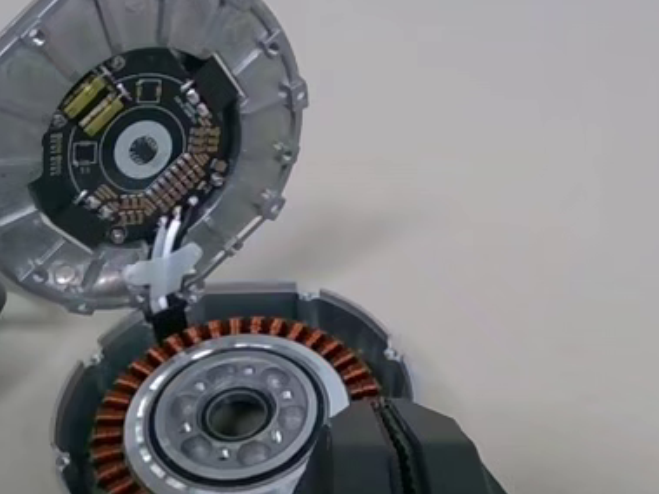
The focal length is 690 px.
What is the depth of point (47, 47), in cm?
14.4
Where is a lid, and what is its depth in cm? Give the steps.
Location: (126, 126)
Opposite edges: (23, 11), (233, 253)
Apparent span = √((233 - 23)² + (253 - 11)²) = 320 px
Physical span ≈ 8.4 cm
Distance = focal length × physical span / apparent span = 690 × 8.4 / 320 = 18.1 cm
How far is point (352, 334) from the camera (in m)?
0.19
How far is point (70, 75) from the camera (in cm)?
15.1
